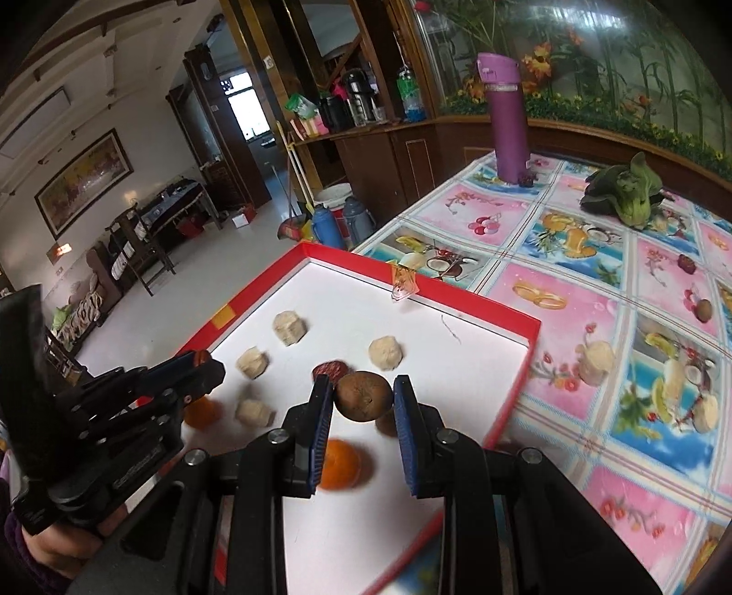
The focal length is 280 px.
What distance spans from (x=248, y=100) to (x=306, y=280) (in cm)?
538.0

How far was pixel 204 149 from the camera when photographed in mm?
3402

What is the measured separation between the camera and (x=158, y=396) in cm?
12.5

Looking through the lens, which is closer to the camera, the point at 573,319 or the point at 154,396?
the point at 154,396

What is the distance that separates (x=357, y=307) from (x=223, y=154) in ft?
12.029

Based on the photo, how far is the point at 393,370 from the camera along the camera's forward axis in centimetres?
19.9

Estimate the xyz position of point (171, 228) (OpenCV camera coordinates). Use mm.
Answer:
(-2702, -1142, 3194)

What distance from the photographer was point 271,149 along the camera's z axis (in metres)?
3.695

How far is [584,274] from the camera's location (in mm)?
212

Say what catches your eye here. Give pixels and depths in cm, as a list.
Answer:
- brown round fruit [363,396]: 11.7 cm
- fruit-print cloth [594,292]: 19.3 cm

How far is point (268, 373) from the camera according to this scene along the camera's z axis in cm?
22.3

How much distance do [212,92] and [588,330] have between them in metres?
3.865

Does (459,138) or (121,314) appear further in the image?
(121,314)

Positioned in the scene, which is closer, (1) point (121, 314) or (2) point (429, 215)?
(2) point (429, 215)

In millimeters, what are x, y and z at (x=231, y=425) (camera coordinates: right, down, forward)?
(-105, 92, 194)

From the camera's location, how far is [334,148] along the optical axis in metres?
1.849

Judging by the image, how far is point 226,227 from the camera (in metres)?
3.131

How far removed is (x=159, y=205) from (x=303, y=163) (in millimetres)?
2272
